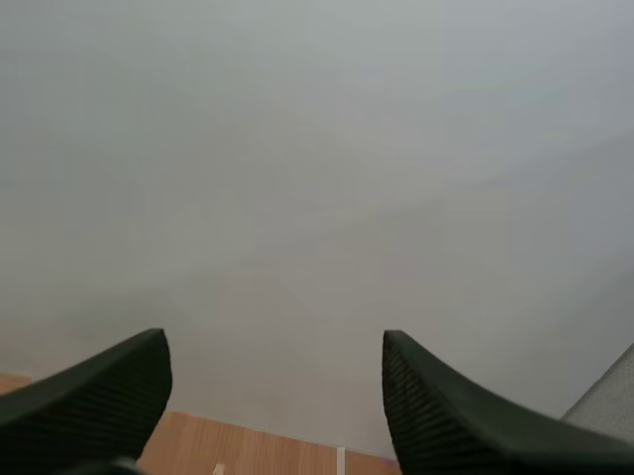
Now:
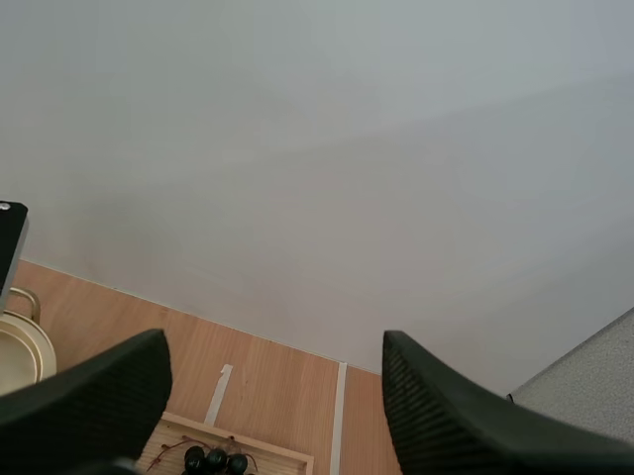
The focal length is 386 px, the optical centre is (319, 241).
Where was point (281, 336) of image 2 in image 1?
[275, 426]
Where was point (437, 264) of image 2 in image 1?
[419, 337]
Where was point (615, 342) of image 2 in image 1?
[607, 397]
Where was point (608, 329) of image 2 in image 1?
[598, 383]
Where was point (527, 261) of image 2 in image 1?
[505, 325]
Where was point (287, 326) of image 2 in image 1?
[280, 414]
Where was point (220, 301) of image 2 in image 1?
[209, 395]
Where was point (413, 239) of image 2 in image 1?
[393, 315]
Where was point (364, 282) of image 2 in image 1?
[351, 361]
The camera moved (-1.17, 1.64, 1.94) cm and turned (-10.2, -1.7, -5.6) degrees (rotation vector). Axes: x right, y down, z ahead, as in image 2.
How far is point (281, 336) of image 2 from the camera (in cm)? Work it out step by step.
Match in image 1: (275, 426)
Lens distortion: small
With the camera's turn undone = (275, 426) rotated by (10.2, 1.7, 5.6) degrees = (276, 343)
Shift in y = 343 − 336 = 7 px, too small to triangulate
Depth ≈ 56.2 cm
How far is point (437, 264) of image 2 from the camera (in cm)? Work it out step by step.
Match in image 1: (419, 337)
Lens distortion: small
With the camera's turn undone = (419, 337) rotated by (10.2, 1.7, 5.6) degrees = (422, 277)
Shift in x = 422 − 437 = -15 px
Pixels from centre = 422 − 319 = 103 px
Depth = (focal length × move right − pixels from centre × move ahead) / shift = (386 × (-1.17) − 103 × 1.94) / (-15) = (-451.62 − 199.82) / (-15) = -651.44 / (-15) = 43.4 cm
